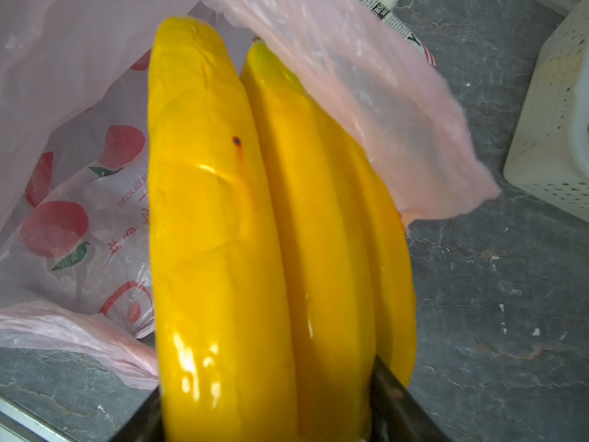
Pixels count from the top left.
Of point column 316, row 239 and point column 518, row 384, the one with the larger depth is point column 518, row 384.
Looking through the camera, point column 523, row 90 is about 0.34 metres away.
Point column 168, row 128 has a depth from the camera of 0.07 metres.
Point column 519, row 92 sits 0.34 metres from the camera.
In this image, the depth of point column 555, row 255 is roughly 0.31 metres.
The vector from point column 555, row 255 to point column 316, row 239 has a length of 0.39 metres.
Taking depth into account, point column 523, row 90 and point column 518, row 384 are 0.34 metres apart.
